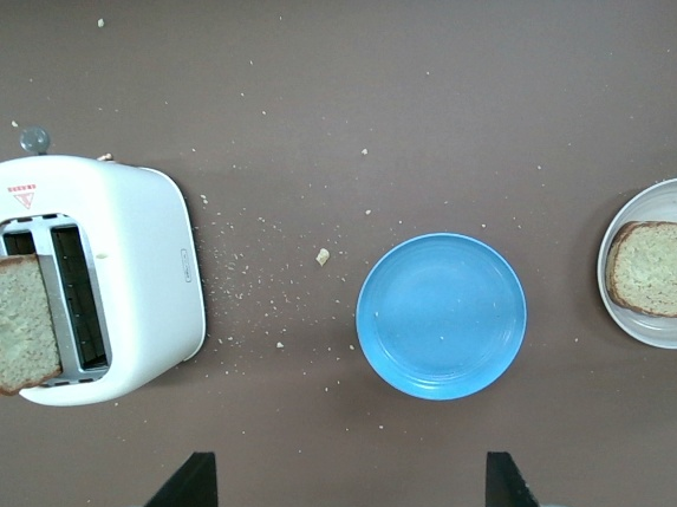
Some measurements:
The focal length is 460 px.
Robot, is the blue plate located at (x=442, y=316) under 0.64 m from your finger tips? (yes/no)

Yes.

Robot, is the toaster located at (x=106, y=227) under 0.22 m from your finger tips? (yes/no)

No.

